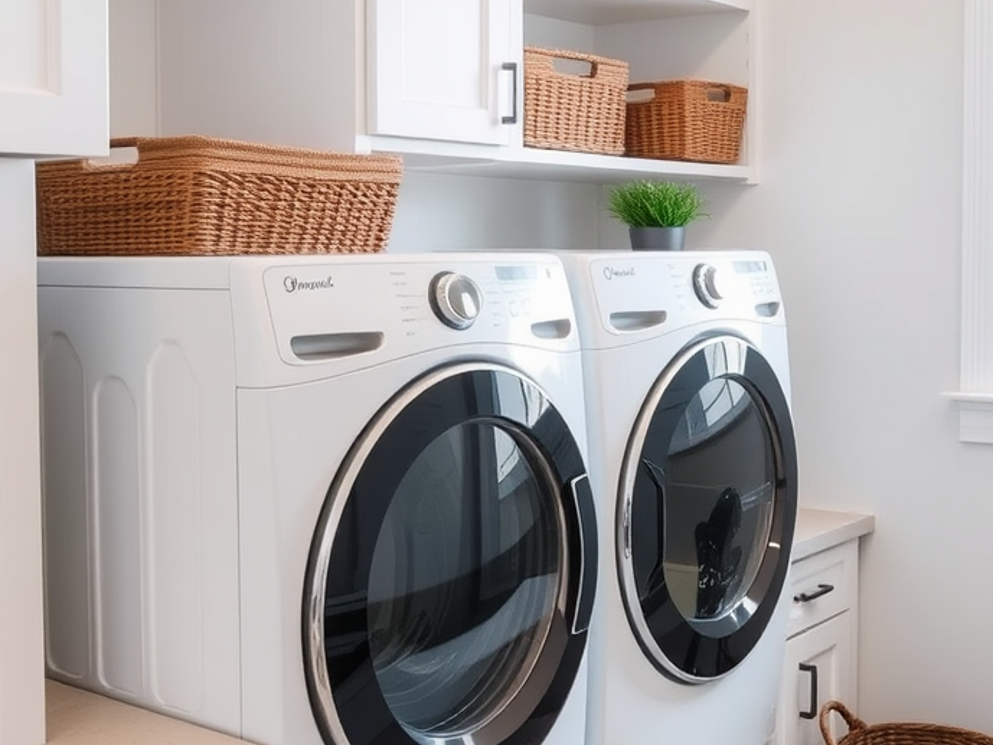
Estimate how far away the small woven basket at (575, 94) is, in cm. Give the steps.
Edge pixels: (575, 51), (576, 152)
Physical span: about 18.8 cm
Span in the image = sqrt((576 - 575)^2 + (152 - 51)^2) = 101 px
Focal length: about 1420 px
Depth = focal length * physical span / span in the image = 1420 * 18.8 / 101 = 264.3 cm
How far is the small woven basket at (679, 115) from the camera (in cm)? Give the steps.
Edge pixels: (626, 121), (745, 121)
Physical span: about 24.4 cm
Span in the image = 745 - 626 = 119 px
Depth = focal length * physical span / span in the image = 1420 * 24.4 / 119 = 291.2 cm
